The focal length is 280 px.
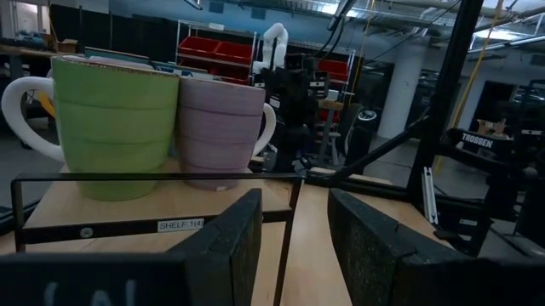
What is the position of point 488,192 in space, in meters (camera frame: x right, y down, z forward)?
(0.606, 0.105, 0.772)

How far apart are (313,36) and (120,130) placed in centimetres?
518.3

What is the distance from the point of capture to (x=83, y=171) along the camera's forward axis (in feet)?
0.66

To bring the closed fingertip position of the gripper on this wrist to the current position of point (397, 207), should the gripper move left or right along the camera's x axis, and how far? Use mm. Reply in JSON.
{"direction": "right", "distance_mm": 308}

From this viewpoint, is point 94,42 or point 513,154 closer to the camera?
point 513,154

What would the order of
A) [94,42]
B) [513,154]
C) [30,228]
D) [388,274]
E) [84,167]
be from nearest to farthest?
1. [388,274]
2. [30,228]
3. [84,167]
4. [513,154]
5. [94,42]

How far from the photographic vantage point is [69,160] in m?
0.20

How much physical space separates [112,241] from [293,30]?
5.17 meters

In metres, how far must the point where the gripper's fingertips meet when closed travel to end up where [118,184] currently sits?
0.14

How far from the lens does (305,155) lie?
83.1cm

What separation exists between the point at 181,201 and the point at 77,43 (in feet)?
14.55

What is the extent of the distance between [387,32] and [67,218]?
554.1cm

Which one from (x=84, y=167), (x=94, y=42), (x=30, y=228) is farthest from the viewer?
(x=94, y=42)

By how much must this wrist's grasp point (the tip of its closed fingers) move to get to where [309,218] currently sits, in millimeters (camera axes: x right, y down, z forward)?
(62, 112, 458)

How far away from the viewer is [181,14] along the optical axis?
444.1cm

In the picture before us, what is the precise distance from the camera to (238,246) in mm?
64

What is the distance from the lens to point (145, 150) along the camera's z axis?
214 mm

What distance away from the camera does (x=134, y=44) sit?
413.9 centimetres

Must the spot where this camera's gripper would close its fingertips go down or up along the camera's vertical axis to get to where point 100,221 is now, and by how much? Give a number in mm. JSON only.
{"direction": "down", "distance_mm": 27}

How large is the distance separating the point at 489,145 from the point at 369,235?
95.8 centimetres

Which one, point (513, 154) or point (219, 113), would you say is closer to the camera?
point (219, 113)

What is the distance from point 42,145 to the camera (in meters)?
0.22

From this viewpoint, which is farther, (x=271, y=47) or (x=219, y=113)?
(x=271, y=47)

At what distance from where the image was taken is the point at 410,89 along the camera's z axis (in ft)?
16.04

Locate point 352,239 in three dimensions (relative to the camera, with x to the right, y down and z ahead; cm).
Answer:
(2.3, 2.5, 8.2)

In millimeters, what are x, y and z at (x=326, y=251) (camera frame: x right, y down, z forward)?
(88, 161, 462)

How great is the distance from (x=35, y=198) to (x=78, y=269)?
20.2cm
